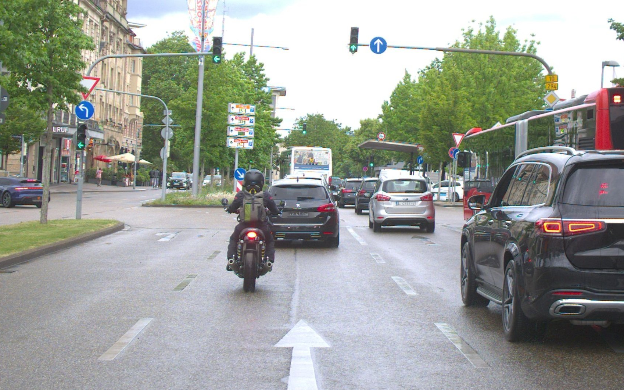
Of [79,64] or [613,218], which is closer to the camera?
[613,218]

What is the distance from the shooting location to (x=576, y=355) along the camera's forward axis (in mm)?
10869

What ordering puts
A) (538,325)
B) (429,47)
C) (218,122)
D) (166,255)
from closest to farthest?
(538,325) < (166,255) < (429,47) < (218,122)

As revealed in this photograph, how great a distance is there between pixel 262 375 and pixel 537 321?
2607 mm

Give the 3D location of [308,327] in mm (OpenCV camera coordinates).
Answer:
(-33, 1349, 12917)

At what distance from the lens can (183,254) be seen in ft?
78.5

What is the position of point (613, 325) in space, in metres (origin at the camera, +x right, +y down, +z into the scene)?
(2.51, 1.08, 10.53)

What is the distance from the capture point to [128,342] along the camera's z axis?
11569 millimetres

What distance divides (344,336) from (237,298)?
3.72 meters

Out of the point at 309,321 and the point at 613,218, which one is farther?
the point at 309,321

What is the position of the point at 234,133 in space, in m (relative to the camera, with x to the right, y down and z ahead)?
(-4.02, -3.13, 65.00)

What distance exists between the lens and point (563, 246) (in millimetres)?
10686

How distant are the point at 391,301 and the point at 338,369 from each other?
5.27 m

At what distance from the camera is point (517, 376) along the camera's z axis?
32.9ft

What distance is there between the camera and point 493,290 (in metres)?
14.1

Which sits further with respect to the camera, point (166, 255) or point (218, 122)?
point (218, 122)

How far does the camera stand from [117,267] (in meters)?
20.5

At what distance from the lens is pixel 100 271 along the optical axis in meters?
19.6

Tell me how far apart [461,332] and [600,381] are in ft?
8.88

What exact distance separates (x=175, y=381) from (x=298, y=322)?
400 cm

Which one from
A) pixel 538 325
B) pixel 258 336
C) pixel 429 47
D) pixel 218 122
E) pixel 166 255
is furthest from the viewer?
pixel 218 122

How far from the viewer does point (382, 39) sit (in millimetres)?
41428

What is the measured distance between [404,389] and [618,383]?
5.84ft
